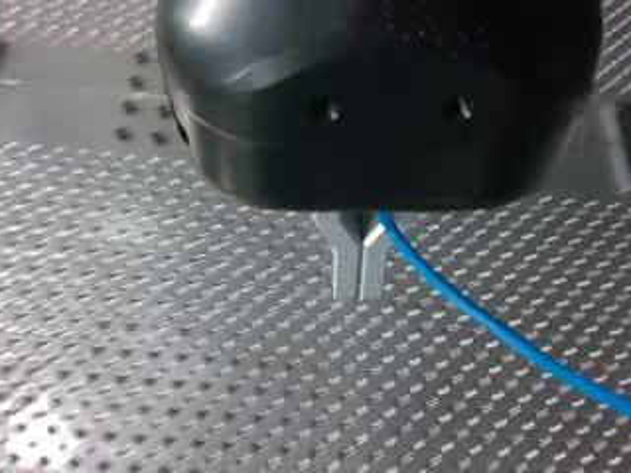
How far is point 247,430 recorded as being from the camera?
0.412 metres

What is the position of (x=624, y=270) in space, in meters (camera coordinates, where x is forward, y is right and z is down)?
(0.496, 0.255, 0.029)

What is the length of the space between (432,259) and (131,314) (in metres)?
0.241

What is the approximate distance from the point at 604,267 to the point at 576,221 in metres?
0.045

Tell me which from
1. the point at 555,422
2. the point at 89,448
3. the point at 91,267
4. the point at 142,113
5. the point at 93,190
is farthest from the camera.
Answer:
the point at 142,113

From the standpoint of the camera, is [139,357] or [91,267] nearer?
[139,357]

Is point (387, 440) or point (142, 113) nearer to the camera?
point (387, 440)

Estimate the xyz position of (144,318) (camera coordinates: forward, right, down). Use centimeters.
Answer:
(44.7, -12.8, 6.1)

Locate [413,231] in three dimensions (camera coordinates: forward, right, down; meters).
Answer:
(0.501, 0.082, -0.004)

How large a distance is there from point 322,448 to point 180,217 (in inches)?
8.42

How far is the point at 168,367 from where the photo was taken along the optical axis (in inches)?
16.88

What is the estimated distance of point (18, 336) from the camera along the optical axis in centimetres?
43.3

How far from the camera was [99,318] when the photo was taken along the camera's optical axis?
1.455ft

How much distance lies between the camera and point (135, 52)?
1.875ft

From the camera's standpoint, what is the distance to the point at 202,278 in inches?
18.32

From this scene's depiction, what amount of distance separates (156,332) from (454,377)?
0.734 feet

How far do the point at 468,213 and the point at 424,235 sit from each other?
45 millimetres

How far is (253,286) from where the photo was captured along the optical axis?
1.526ft

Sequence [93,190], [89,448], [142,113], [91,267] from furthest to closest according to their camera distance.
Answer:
[142,113], [93,190], [91,267], [89,448]

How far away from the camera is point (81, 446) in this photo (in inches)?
15.73

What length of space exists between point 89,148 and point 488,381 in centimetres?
37.7

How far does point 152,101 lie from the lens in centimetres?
54.5

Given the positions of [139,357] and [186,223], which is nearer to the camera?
[139,357]
